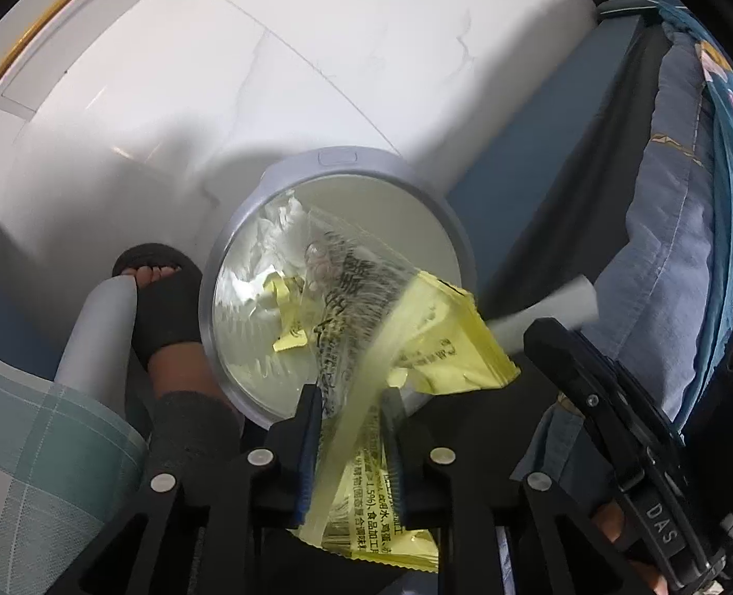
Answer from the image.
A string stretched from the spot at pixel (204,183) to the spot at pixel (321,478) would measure 14.9 in.
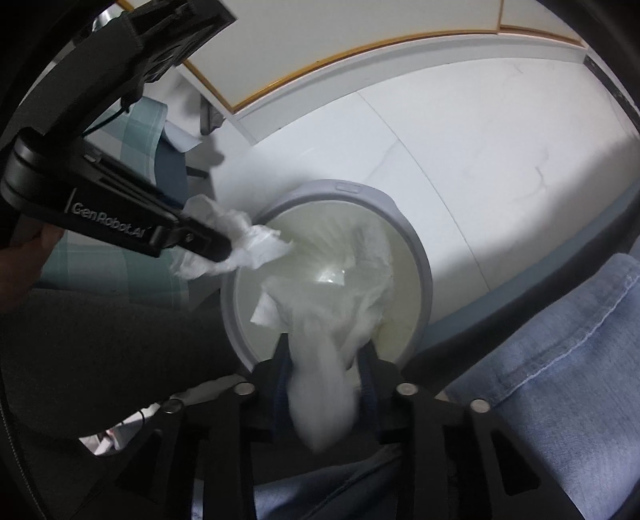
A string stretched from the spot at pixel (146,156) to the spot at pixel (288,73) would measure 13.2 in.
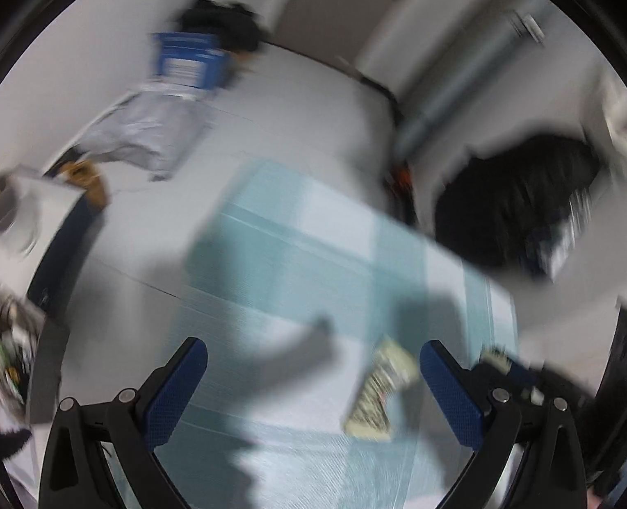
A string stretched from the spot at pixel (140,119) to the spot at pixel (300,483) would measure 33.5 in.
